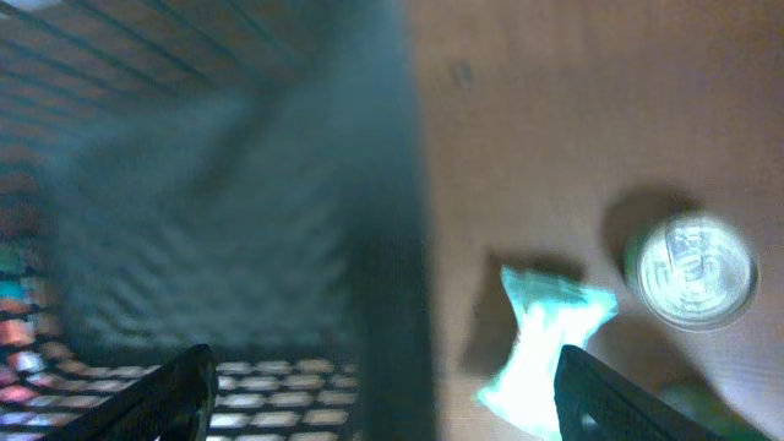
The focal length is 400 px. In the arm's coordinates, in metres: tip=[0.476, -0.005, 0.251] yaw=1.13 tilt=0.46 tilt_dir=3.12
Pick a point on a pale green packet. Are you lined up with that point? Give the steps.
Pale green packet: at (565, 308)
Spot straight below the gripper: (448, 257)
Gap right in the image ≈ 0.085 m
Gap up in the image ≈ -0.030 m
Image right, in the arm's axes = (cos(yaw), sin(yaw)) = (cos(1.13), sin(1.13)) = (0.427, 0.904)
Image up, in the arm's axes = (-sin(yaw), cos(yaw)) = (-0.904, 0.427)
Move = gap right × image right + gap up × image up = 0.085 × (0.427, 0.904) + (-0.030) × (-0.904, 0.427) = (0.063, 0.064) m
New position = tip + move = (0.476, -0.005) + (0.063, 0.064) = (0.539, 0.059) m
Length of the move = √(0.063² + 0.064²) = 0.090 m
Lined up (within 0.02 m)? 0.090 ≥ 0.02, so no
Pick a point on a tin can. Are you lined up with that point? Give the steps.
Tin can: at (690, 262)
Spot straight below the gripper: (448, 257)
Gap right in the image ≈ 0.168 m
Gap up in the image ≈ 0.004 m
Image right, in the arm's axes = (cos(yaw), sin(yaw)) = (cos(1.13), sin(1.13)) = (0.427, 0.904)
Image up, in the arm's axes = (-sin(yaw), cos(yaw)) = (-0.904, 0.427)
Move = gap right × image right + gap up × image up = 0.168 × (0.427, 0.904) + 0.004 × (-0.904, 0.427) = (0.068, 0.154) m
New position = tip + move = (0.476, -0.005) + (0.068, 0.154) = (0.544, 0.149) m
Length of the move = √(0.068² + 0.154²) = 0.168 m
Lined up (within 0.02 m)? 0.168 ≥ 0.02, so no
